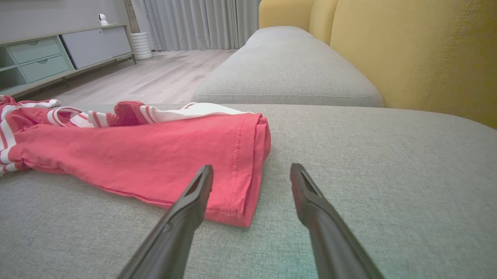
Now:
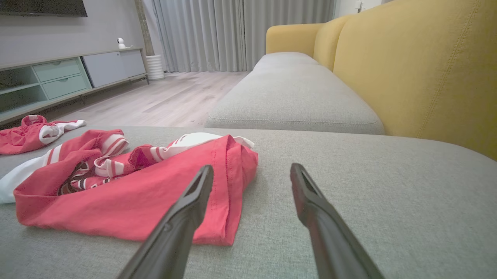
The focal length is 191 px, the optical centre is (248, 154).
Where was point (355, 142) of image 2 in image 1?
[354, 114]
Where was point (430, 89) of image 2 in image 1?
[435, 57]
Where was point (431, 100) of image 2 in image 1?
[436, 70]
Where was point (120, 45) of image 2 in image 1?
[102, 22]
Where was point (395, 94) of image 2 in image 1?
[396, 64]
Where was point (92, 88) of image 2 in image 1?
[75, 70]
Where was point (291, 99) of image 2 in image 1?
[284, 71]
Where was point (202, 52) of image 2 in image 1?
[192, 28]
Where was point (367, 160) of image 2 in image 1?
[368, 132]
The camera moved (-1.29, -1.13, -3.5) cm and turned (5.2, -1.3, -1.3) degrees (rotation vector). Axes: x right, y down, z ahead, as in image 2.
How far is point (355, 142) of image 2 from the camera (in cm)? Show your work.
Match in image 1: (354, 114)
Lens distortion: small
Without the rotation = (354, 114) rotated by (-5.2, 1.3, 1.3) degrees = (359, 134)
Disparity in y = 134 − 142 = -8 px, too small to triangulate
Depth ≈ 34.7 cm
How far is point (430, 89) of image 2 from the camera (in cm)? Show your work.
Match in image 1: (435, 57)
Lens distortion: too large to triangulate
Depth ≈ 43.5 cm
